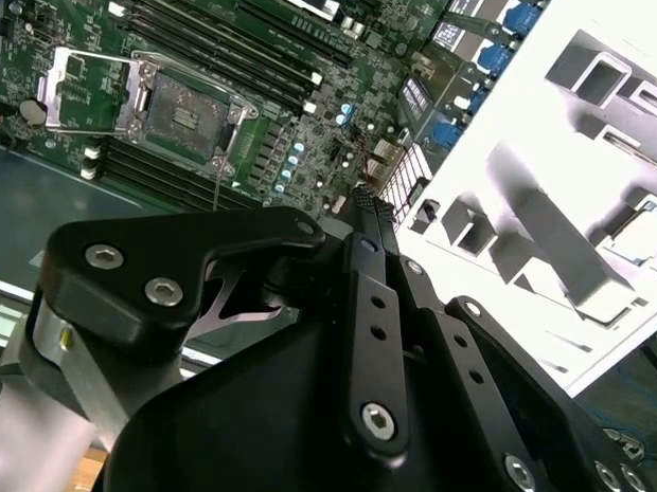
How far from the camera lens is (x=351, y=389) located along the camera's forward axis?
0.066 metres

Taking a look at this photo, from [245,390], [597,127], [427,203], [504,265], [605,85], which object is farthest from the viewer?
[504,265]

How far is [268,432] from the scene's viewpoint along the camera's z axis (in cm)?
6.2

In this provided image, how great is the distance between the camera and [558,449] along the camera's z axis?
0.083 meters

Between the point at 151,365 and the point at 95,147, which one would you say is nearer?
the point at 151,365

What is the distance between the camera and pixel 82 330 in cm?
7.2

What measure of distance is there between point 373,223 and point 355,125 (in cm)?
21.3

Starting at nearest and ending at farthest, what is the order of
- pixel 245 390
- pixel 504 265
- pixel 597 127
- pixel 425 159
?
pixel 245 390
pixel 425 159
pixel 597 127
pixel 504 265

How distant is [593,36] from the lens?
12.11 inches

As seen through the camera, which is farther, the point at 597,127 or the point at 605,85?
the point at 597,127

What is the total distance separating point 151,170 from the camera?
0.362 meters

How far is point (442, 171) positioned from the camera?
198 mm

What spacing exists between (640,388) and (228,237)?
211.4cm

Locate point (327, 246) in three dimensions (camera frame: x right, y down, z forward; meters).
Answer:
(0.000, 0.000, 0.122)

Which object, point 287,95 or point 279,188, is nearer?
point 287,95

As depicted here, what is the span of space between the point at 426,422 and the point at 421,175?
0.202 m

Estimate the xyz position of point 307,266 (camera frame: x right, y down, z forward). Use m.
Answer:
(-0.005, 0.005, 0.112)

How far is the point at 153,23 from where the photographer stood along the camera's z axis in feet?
0.989

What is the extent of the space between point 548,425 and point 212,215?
0.287 feet

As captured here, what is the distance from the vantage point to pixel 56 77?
0.907ft

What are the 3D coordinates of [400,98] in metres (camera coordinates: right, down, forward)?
(0.053, -0.109, 0.310)

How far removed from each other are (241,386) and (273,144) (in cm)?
29.6

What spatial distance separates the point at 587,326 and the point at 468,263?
0.169 meters
